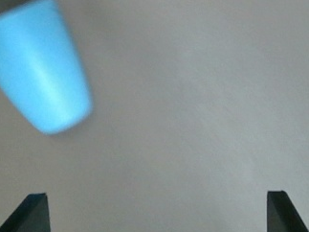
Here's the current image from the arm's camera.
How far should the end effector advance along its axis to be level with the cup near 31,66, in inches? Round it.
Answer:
Approx. 6 inches.
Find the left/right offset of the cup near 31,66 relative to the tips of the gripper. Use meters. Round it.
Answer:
0.11 meters to the left.
